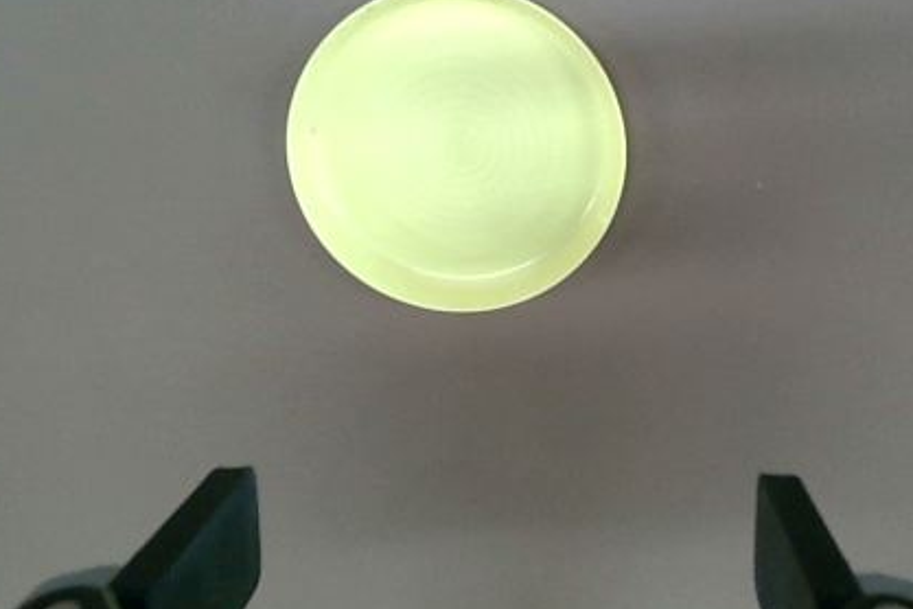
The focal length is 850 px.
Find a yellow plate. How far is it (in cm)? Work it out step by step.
Pixel: (460, 152)
Edge pixels: (287, 146), (625, 146)
Apparent span = 625 - 287 = 338 px
True span ~ 18.7 cm
Distance = focal length * true span / apparent span = 850 * 18.7 / 338 = 47.0 cm
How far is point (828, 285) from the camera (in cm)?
50.1
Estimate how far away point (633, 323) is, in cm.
50.9
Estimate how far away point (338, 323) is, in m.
0.510
